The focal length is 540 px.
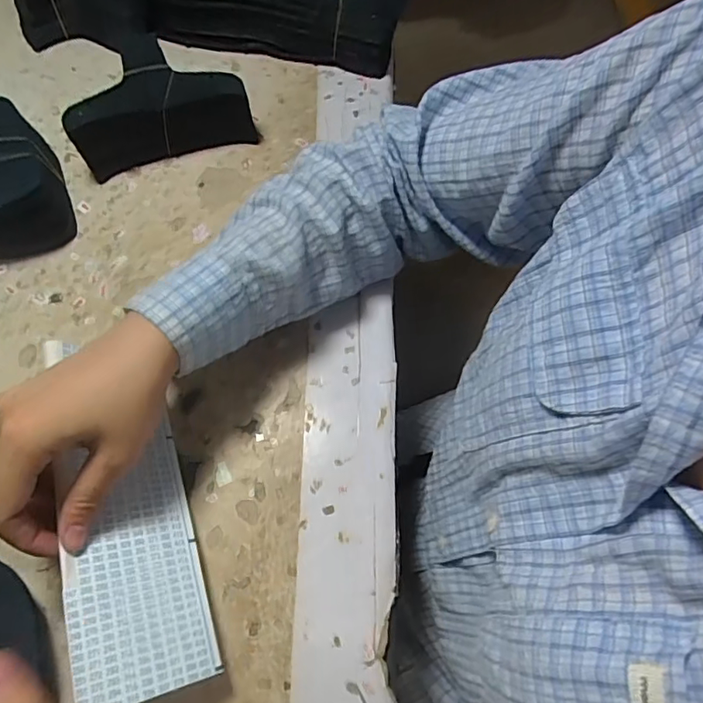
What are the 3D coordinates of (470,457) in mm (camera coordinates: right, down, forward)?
(66, 59, 300)

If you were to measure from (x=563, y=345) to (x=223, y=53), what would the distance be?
43.3 centimetres

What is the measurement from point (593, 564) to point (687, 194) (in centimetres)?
14.6

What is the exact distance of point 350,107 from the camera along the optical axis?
0.475 m

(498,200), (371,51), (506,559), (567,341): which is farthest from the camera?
(371,51)

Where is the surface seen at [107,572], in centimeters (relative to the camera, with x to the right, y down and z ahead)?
(-12.7, 11.5, 27.5)

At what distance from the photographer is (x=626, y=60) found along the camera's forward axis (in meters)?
0.230

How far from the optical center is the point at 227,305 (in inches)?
11.70

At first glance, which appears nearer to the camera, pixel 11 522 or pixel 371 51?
pixel 11 522

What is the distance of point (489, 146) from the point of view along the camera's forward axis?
29.5 centimetres

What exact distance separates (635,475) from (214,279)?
21.9cm

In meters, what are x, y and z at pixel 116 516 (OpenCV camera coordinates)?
(-0.131, 0.092, 0.295)

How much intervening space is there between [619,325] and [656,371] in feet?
0.081

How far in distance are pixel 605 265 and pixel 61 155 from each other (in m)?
0.434

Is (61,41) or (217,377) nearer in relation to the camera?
(217,377)

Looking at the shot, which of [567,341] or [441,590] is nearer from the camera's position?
[567,341]

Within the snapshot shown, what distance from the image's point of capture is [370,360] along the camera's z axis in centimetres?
38.0

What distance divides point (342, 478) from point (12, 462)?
0.603ft

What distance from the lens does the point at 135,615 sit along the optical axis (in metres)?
0.270

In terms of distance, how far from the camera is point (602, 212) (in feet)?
0.794

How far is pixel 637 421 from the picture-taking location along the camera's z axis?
0.652 feet

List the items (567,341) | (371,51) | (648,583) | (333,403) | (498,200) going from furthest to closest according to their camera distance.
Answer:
(371,51) → (333,403) → (498,200) → (567,341) → (648,583)

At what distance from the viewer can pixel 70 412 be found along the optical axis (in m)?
0.251
